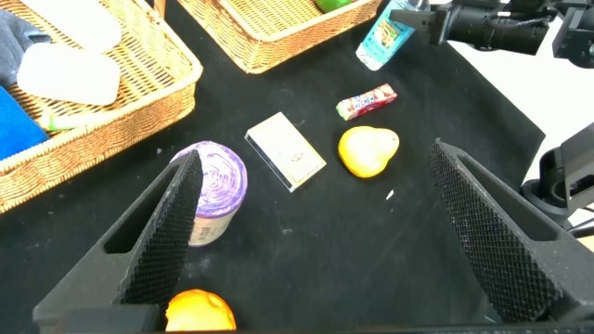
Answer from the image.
How long is the card box at [286, 151], as best you can tell? Roughly is fine. Don't use digits.

Ninety-six millimetres.

Can you tell me which is farther away, the roll at [213, 190] or the lemon at [367, 151]?

The lemon.

What's the straight distance from the roll at [213, 190] over to the lemon at [367, 151]? Roughly is fine. Don't use digits.

Two hundred thirty-eight millimetres.

